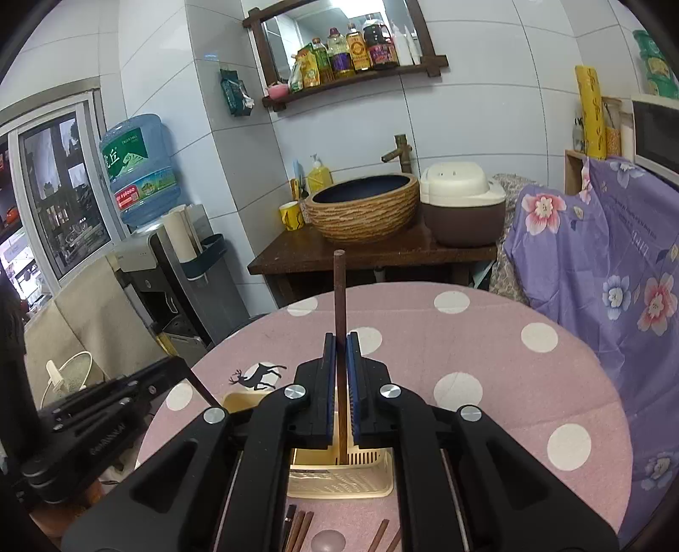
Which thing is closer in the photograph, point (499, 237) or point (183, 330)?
point (499, 237)

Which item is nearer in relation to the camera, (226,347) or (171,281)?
(226,347)

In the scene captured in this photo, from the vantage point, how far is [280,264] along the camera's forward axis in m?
0.83

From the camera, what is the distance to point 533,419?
227 millimetres

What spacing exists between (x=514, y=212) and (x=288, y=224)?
0.85 meters

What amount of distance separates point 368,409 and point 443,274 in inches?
28.52

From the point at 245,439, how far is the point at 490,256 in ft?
2.30

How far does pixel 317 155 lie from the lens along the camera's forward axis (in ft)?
3.44

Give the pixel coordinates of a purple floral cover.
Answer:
[594, 255]

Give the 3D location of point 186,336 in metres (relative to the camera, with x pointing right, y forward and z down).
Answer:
(-0.594, 0.862, 0.239)

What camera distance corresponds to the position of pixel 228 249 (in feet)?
3.10

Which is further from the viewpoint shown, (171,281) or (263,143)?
(263,143)

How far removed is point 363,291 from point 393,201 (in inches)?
11.12

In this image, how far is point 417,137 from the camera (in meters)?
0.91

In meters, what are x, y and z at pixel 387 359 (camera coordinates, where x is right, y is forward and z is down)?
(0.075, 0.398, 0.137)

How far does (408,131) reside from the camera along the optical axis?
0.90 m

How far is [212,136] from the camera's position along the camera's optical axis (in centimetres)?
70.1

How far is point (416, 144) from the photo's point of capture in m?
0.92

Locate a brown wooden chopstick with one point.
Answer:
(339, 289)
